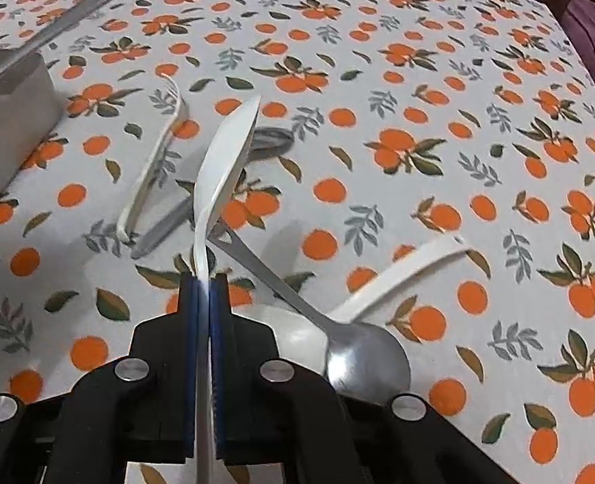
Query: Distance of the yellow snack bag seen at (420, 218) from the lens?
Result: No yellow snack bag in this image.
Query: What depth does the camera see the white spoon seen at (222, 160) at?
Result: 0.143 metres.
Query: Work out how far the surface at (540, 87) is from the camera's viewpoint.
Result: 0.372 metres.
